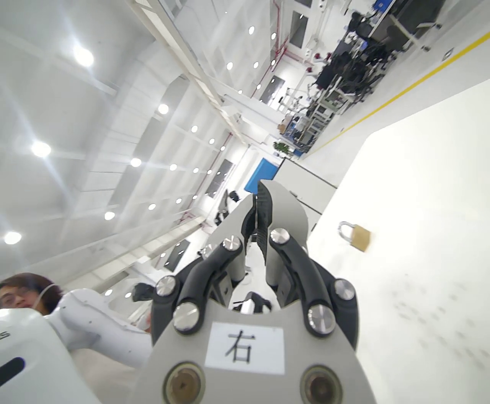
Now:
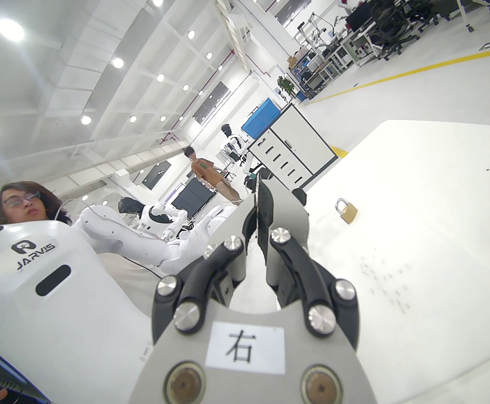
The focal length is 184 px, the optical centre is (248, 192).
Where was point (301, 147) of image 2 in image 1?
[307, 194]
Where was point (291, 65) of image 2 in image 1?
[281, 130]
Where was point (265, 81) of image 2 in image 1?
[263, 149]
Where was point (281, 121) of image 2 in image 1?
[280, 174]
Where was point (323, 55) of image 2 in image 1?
[306, 116]
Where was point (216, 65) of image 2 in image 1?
[219, 147]
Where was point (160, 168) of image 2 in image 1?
[180, 248]
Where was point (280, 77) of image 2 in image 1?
[275, 142]
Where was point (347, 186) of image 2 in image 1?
[352, 210]
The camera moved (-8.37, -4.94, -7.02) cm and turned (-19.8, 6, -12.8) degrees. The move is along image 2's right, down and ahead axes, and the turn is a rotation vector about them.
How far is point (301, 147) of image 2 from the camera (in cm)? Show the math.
Same point in image 1: (307, 194)
Lens distortion: small
Without the rotation = (307, 194) rotated by (19.8, -6, 12.8) degrees = (294, 141)
Disparity in x = 294 - 301 = -7 px, too small to triangulate
Depth by eye ≈ 232.7 cm
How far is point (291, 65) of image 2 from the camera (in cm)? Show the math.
Same point in image 1: (281, 130)
Lens distortion: small
Without the rotation = (281, 130) rotated by (19.8, -6, 12.8) degrees = (289, 58)
Disparity in y = 58 - 65 = -7 px, too small to triangulate
Depth by eye ≈ 501.7 cm
